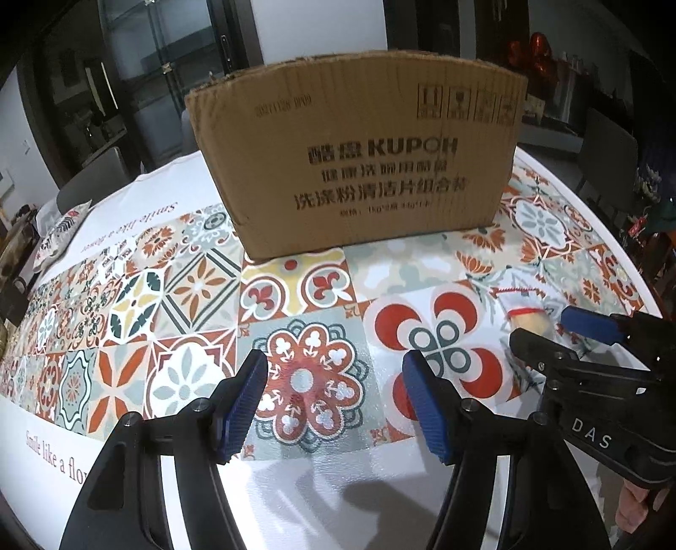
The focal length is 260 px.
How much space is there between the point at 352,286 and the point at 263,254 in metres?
0.08

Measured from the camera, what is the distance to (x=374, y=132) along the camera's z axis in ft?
0.46

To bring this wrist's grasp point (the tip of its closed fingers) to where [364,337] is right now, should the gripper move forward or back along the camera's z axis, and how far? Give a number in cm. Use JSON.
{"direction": "forward", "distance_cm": 4.0}

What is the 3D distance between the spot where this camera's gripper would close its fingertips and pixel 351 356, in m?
0.04

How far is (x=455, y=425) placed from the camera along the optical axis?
0.229ft

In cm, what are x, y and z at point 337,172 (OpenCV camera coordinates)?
(0.2, -7.6, 16.1)

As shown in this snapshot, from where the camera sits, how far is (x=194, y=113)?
0.363 feet

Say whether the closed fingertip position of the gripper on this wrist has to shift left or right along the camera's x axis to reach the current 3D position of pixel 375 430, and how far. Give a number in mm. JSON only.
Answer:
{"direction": "right", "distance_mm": 24}

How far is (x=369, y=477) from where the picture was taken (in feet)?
0.38

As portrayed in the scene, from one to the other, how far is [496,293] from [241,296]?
8.08 inches

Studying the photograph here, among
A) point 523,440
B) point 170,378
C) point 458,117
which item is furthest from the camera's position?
point 170,378

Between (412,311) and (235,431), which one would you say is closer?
(235,431)

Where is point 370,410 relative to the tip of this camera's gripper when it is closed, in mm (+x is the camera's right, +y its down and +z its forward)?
(21, 37, 10)

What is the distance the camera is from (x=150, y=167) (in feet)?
3.85

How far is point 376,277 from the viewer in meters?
0.20

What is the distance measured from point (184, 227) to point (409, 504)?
35.2 centimetres

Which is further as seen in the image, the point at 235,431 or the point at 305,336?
the point at 305,336

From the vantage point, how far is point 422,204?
19.0 cm

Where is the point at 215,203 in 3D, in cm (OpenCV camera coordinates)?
(-15.7, -11.1, 30.5)

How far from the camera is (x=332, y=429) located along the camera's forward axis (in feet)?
0.45

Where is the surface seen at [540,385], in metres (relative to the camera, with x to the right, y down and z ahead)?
(0.141, 0.067, 0.127)

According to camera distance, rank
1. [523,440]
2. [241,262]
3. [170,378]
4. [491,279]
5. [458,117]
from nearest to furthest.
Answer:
[523,440] → [458,117] → [170,378] → [491,279] → [241,262]

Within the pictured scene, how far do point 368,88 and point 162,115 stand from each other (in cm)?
154.3

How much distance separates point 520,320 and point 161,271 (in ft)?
1.11

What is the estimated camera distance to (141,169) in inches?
70.71

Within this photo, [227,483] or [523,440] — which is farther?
[227,483]

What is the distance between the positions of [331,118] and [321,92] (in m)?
0.02
